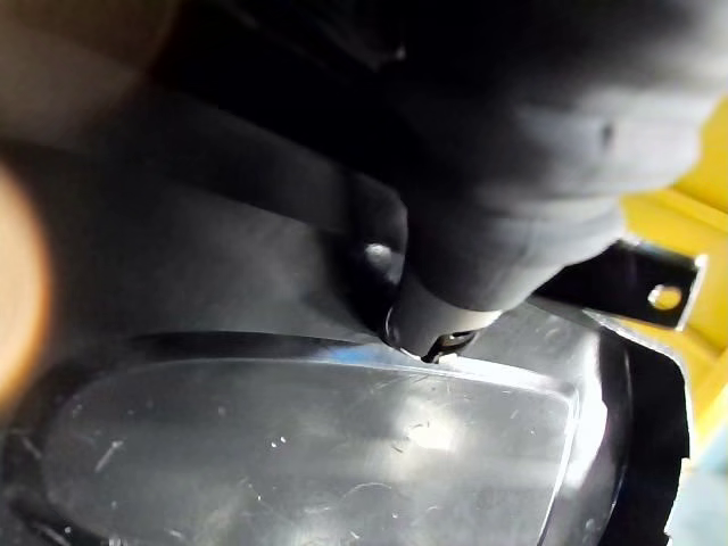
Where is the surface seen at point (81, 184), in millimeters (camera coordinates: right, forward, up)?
(-72, 85, 24)

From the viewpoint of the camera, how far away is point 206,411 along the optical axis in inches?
4.16

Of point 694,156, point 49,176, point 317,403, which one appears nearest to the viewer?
point 694,156

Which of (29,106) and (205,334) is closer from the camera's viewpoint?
(29,106)

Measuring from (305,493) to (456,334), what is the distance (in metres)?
0.081

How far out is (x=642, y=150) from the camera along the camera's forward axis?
5.3cm

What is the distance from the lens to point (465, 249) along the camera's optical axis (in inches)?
2.80

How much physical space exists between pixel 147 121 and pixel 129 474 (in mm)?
99

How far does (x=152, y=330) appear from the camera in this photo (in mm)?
97

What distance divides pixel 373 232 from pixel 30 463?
115mm

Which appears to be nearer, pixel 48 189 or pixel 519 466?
pixel 48 189

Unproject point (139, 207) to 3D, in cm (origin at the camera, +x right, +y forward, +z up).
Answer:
(-6.1, 8.9, 2.0)

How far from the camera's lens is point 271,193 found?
9.7 centimetres

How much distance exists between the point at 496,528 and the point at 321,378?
12.8 centimetres

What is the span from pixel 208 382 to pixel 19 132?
7.6 cm

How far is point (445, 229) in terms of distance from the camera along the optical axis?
0.070 metres

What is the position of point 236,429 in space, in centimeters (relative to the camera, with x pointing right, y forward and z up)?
(-4.4, 11.0, -4.7)

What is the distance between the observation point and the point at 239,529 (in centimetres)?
11.9

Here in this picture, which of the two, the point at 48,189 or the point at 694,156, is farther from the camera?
the point at 48,189

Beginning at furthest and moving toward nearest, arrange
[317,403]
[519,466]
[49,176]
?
[519,466] → [317,403] → [49,176]

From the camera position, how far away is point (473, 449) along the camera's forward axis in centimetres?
15.0

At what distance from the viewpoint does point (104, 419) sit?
0.318ft

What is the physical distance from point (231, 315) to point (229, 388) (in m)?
0.023
